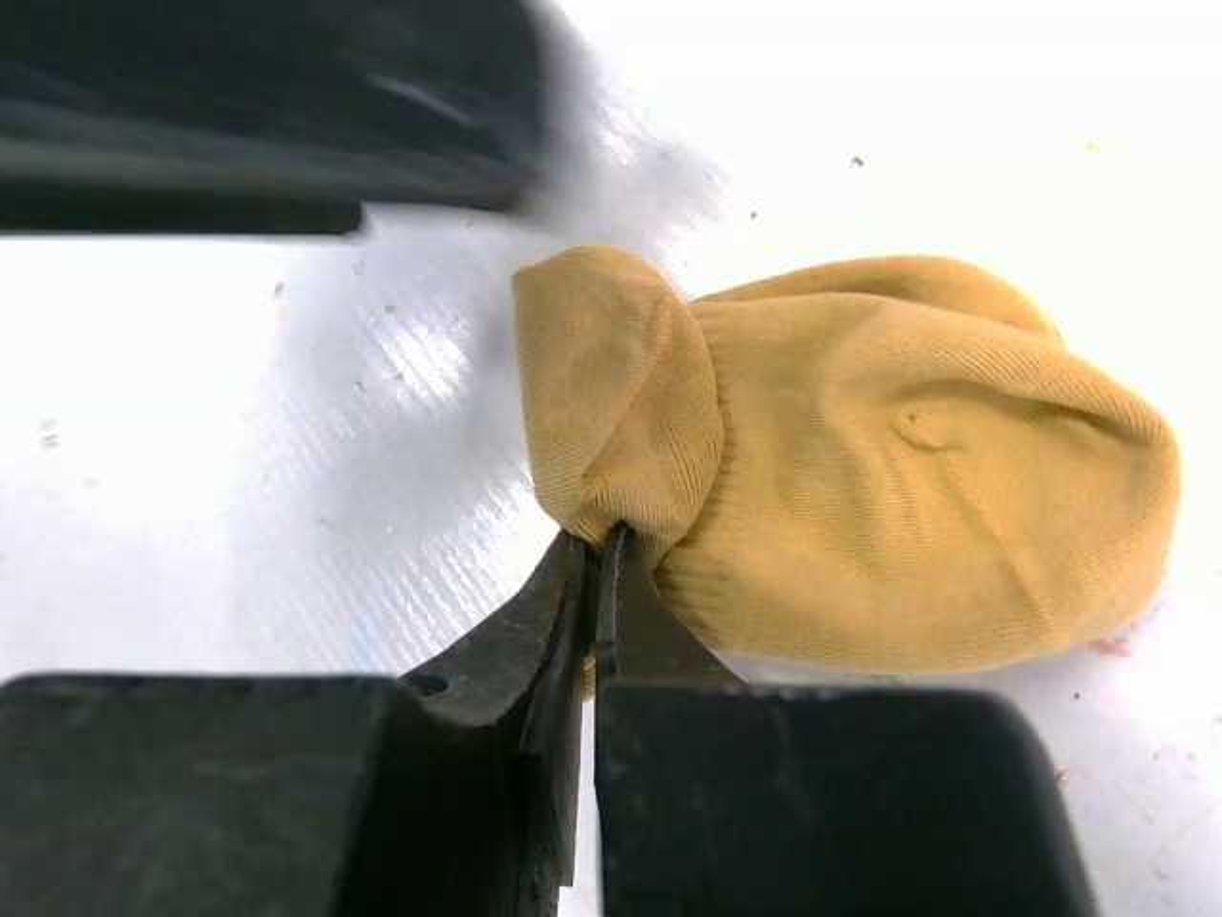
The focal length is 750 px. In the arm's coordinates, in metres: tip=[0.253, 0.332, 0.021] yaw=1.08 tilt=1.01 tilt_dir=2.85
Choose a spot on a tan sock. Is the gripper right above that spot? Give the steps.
Tan sock: pixel (896, 459)
Where the gripper would land: (618, 547)
Offset right in the picture ~ 0.055 m
Offset up in the picture ~ 0.016 m
Picture right, in the arm's axes = (cos(yaw), sin(yaw)) = (cos(1.08), sin(1.08)) = (0.471, 0.882)
Picture up, in the arm's axes = (-sin(yaw), cos(yaw)) = (-0.882, 0.471)
Move = offset right * picture right + offset up * picture up = 0.055 * (0.471, 0.882) + 0.016 * (-0.882, 0.471) = (0.012, 0.056) m
Target = tip + move = (0.253, 0.332) + (0.012, 0.056) = (0.265, 0.388) m
Distance to move = sqrt(0.012**2 + 0.056**2) = 0.057 m
Lined up (within 0.02 m)? 0.057 >= 0.02, so no
